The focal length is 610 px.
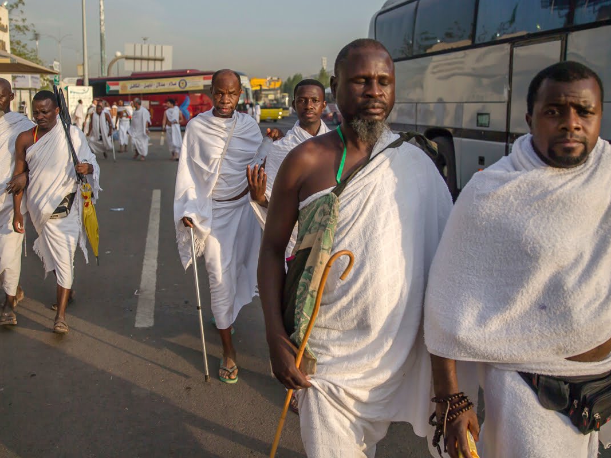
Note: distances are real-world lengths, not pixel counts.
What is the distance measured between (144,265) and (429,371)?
5.35 metres

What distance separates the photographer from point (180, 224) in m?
4.37

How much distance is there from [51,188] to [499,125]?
639 centimetres

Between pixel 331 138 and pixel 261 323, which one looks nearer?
pixel 331 138

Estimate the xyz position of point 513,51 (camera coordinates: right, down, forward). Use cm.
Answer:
(295, -252, 864)

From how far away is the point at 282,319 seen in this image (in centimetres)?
227

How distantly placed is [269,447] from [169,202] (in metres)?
8.20

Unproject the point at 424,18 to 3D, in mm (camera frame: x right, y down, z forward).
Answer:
(2176, -3876, 11187)

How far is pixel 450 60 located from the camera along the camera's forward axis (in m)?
10.3

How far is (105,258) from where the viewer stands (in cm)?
732

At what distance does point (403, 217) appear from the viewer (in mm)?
2112

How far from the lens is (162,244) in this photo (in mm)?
8014

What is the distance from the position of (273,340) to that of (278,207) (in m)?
0.50

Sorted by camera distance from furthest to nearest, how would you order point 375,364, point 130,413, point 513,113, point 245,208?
point 513,113, point 245,208, point 130,413, point 375,364

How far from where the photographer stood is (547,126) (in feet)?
6.36

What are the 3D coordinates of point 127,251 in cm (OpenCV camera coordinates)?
(-225, 29, 763)

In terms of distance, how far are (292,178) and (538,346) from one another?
3.31 feet

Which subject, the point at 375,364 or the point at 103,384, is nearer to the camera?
the point at 375,364

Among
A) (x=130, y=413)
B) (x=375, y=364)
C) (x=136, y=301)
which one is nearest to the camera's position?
(x=375, y=364)

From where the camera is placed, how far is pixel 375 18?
1348cm

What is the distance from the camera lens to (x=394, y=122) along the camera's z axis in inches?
512

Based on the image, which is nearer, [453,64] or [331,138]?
[331,138]

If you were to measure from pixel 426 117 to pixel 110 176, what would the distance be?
25.7 feet
